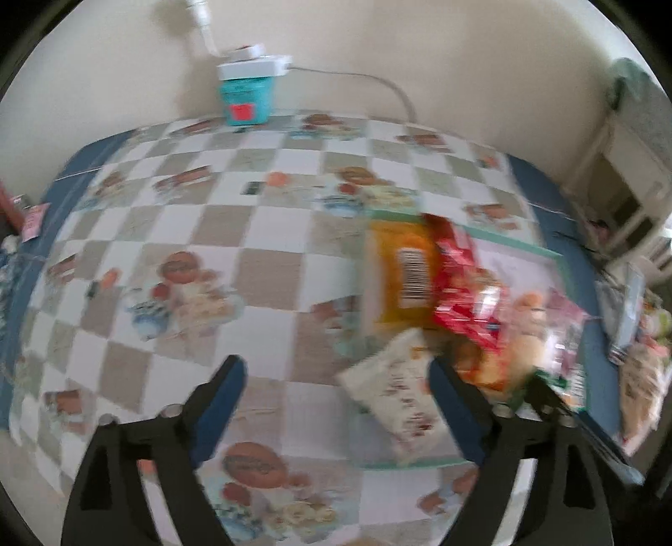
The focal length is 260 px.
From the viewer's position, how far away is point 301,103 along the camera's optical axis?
39.6cm

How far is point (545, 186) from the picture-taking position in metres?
0.395

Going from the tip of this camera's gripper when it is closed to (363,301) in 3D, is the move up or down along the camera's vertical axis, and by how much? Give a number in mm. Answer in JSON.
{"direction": "up", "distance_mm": 23}

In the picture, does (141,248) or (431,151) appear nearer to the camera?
(141,248)

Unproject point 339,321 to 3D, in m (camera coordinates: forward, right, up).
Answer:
(0.225, 0.004, -0.029)

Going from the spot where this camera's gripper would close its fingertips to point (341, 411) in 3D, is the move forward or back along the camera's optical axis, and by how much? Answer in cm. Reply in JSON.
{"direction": "forward", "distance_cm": 5.9}

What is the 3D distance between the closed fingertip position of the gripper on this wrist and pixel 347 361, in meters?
0.084

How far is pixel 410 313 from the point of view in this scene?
207 mm

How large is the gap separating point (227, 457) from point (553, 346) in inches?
12.92

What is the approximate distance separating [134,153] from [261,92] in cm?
27.1

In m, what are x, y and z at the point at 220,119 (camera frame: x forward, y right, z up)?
(0.383, -0.221, 0.327)

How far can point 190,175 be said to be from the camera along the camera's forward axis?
11.85 inches

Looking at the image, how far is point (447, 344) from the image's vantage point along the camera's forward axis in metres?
0.204

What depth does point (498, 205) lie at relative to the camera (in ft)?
1.065

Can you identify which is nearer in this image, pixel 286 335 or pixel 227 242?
pixel 286 335

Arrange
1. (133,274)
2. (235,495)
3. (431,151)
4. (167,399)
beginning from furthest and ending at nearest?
(431,151) → (133,274) → (167,399) → (235,495)

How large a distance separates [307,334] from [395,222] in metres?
0.129

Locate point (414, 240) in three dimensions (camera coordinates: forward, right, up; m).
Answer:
(0.216, 0.070, 0.042)

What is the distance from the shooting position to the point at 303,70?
332 mm

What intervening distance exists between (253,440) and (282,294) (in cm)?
13.0

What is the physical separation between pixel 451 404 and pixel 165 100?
25.66 inches

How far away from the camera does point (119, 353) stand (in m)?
0.185

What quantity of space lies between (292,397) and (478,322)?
15.2cm

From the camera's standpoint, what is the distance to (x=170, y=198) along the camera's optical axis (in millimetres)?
278

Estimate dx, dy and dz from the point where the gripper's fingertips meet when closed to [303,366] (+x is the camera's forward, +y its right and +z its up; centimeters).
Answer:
(7.4, -2.5, -2.9)

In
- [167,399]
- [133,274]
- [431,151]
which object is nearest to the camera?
[167,399]
